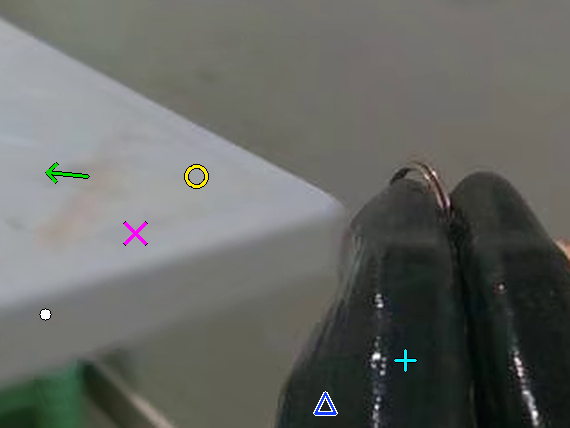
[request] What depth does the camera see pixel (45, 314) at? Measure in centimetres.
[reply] 37.6 centimeters.
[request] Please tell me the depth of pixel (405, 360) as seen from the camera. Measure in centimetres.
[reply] 6.2 centimeters.
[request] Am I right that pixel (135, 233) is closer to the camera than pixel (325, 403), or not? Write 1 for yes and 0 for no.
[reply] 0
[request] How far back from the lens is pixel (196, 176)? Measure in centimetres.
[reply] 50.3 centimeters.
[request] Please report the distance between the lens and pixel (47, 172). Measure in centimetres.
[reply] 47.8 centimeters.
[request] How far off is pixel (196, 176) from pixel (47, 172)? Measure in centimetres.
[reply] 9.2 centimeters.
